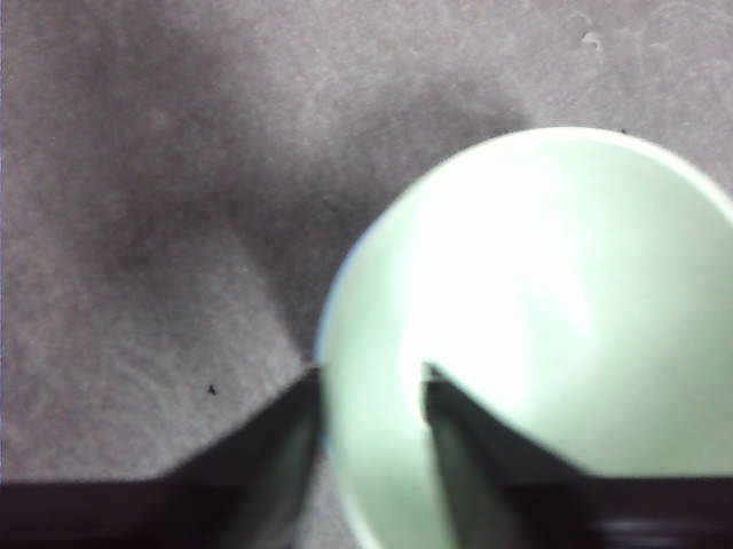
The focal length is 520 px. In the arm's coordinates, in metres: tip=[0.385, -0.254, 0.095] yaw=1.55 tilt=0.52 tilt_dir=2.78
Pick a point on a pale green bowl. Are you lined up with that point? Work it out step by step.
Pale green bowl: pixel (553, 265)
Where the gripper would land: (358, 374)
Offset right in the image ~ 0.081 m
Offset up in the image ~ 0.040 m
Image right, in the arm's axes = (cos(yaw), sin(yaw)) = (cos(1.55), sin(1.55)) = (0.021, 1.000)
Image up, in the arm's axes = (-sin(yaw), cos(yaw)) = (-1.000, 0.021)
Move = offset right * image right + offset up * image up = 0.081 * (0.021, 1.000) + 0.040 * (-1.000, 0.021) = (-0.038, 0.082) m
New position = tip + move = (0.385, -0.254) + (-0.038, 0.082) = (0.347, -0.172) m
Length of the move = sqrt((-0.038)**2 + 0.082**2) = 0.090 m
Lined up (within 0.02 m)? 0.090 >= 0.02, so no
